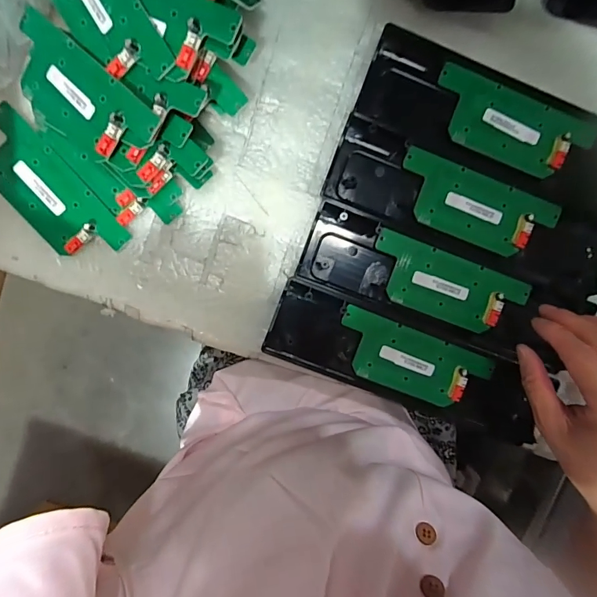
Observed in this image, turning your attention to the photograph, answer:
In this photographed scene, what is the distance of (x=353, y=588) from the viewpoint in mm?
181

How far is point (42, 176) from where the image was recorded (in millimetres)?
327

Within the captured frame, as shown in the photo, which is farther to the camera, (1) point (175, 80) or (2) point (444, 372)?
(2) point (444, 372)

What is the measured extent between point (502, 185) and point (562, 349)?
14.5cm

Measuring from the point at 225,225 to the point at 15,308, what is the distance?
108.5 cm

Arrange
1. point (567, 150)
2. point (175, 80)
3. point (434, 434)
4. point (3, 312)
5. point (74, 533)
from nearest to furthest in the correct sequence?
point (74, 533) → point (175, 80) → point (567, 150) → point (434, 434) → point (3, 312)

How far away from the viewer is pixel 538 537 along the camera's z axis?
0.450 meters

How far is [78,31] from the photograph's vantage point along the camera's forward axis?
29.2cm

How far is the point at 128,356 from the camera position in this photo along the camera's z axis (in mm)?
1153

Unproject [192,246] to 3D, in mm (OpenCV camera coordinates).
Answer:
(-88, -44, 339)

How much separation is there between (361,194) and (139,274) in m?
0.196

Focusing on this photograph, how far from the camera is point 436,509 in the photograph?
24.0 cm

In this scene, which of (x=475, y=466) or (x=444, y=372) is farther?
(x=475, y=466)

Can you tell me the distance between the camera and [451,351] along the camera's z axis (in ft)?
1.124

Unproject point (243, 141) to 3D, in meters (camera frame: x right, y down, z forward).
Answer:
(-0.045, -0.129, 0.334)

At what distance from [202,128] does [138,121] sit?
2.33 inches

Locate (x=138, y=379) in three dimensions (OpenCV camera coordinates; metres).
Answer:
(-0.463, 0.236, 1.168)

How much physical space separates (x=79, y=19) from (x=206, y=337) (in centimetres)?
24.9

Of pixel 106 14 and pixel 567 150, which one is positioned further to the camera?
pixel 567 150

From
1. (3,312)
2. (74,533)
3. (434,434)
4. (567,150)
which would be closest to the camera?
(74,533)

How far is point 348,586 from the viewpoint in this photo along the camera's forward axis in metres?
0.182

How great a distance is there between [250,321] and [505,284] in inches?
8.70

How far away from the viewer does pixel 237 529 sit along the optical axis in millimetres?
193
